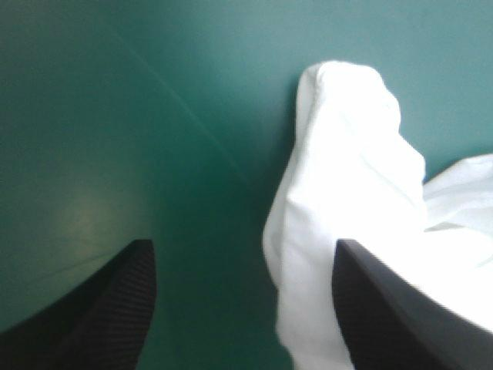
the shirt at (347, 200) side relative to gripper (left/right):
Right.
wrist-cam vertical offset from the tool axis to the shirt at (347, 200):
Up by 0.011 m.
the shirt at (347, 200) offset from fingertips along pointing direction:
0.025 m.
